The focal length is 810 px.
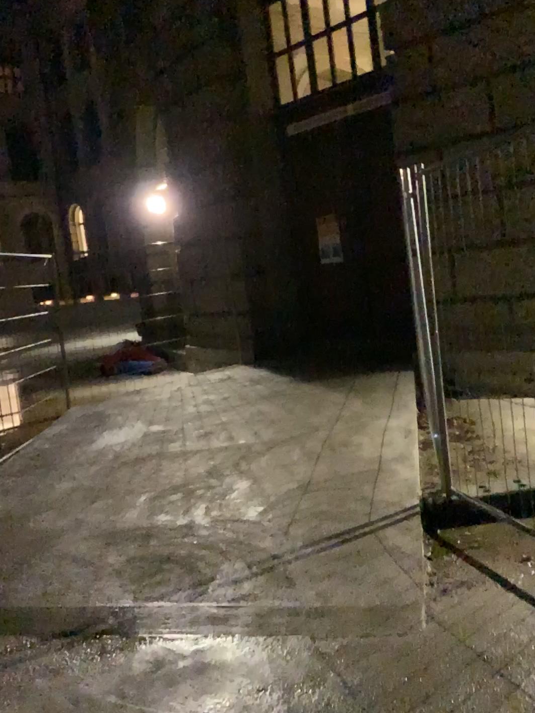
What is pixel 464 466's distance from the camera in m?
4.42

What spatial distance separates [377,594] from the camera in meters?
3.54

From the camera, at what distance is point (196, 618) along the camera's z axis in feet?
11.6

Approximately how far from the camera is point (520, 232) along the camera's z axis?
3469 mm

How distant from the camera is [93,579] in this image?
4046 millimetres

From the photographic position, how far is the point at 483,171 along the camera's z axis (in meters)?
3.73

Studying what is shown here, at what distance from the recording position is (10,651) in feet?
11.2

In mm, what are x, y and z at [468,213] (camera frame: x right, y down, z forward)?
(993, -708, 3930)

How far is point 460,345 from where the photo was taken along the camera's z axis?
4.19m

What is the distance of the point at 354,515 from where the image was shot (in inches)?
176

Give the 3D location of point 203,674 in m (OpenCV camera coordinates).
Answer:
(-0.23, 1.17, 3.04)

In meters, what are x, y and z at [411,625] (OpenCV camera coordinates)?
(0.57, 1.07, 3.25)
